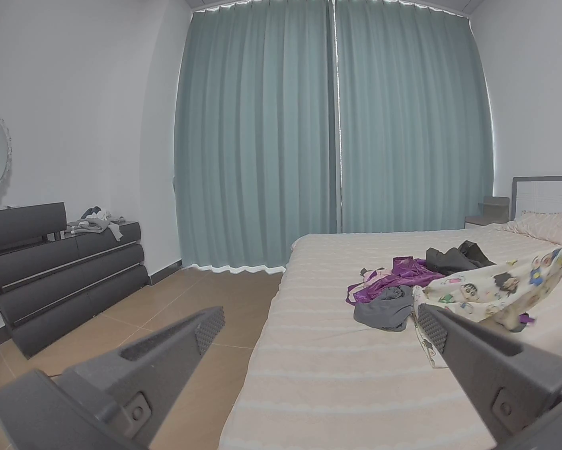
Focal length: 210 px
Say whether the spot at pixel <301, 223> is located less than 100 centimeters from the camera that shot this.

No.

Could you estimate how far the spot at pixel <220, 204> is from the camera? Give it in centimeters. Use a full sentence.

The range from the camera to the spot at pixel <220, 204> is 200 centimeters.

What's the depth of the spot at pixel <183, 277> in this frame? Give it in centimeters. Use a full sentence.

The camera sees the spot at pixel <183, 277> at a depth of 196 centimeters.

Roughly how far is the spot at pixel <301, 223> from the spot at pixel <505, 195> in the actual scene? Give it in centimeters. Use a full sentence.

The direct distance between the spot at pixel <301, 223> and the spot at pixel <505, 195> works out to 208 centimeters.

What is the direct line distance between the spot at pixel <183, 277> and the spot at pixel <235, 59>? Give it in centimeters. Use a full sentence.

Measured point to point, the spot at pixel <183, 277> and the spot at pixel <235, 59> are 219 centimeters apart.

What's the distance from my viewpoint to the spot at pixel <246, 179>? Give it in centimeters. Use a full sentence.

Along the camera's viewing axis, the spot at pixel <246, 179> is 191 centimeters out.

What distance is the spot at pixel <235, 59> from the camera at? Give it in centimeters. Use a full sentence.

The spot at pixel <235, 59> lies at roughly 170 centimeters from the camera.

